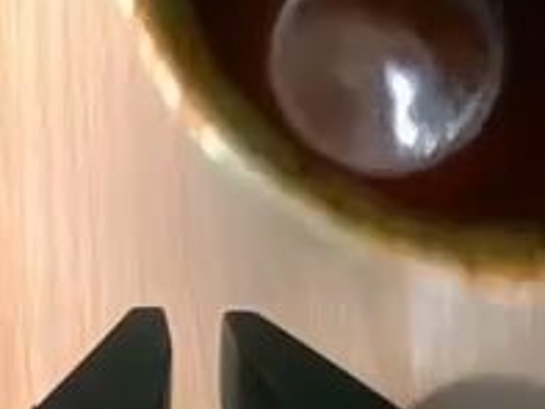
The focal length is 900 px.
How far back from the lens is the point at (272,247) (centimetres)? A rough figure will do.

22

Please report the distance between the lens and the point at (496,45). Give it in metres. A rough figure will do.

0.21

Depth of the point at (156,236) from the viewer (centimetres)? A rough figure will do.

22

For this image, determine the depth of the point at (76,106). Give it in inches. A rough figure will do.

9

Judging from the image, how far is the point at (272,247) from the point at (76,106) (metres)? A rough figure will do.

0.06

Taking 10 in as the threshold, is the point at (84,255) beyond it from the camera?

No.

